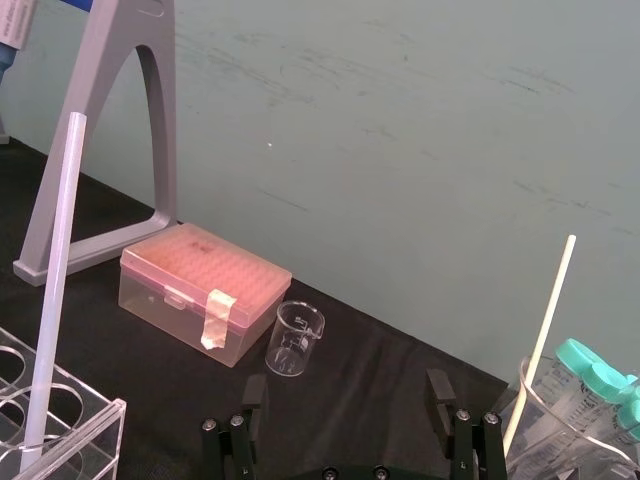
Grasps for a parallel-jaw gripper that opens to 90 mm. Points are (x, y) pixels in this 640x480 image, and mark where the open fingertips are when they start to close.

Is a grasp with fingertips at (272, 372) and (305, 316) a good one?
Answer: Yes

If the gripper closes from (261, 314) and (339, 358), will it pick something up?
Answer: No

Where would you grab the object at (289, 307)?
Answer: [[286, 376], [324, 334]]

